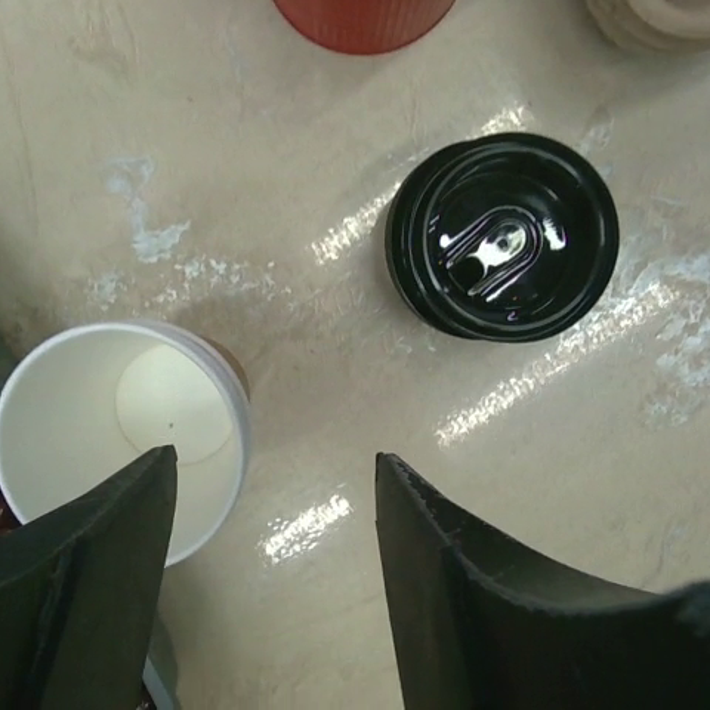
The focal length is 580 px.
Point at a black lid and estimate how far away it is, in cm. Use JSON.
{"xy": [500, 235], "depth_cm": 26.0}
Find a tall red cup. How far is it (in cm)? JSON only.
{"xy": [343, 25], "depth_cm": 26.6}
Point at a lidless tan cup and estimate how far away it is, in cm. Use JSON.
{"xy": [107, 392], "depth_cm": 27.1}
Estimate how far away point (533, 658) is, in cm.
5.2
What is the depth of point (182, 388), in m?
0.28
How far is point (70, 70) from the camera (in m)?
0.30
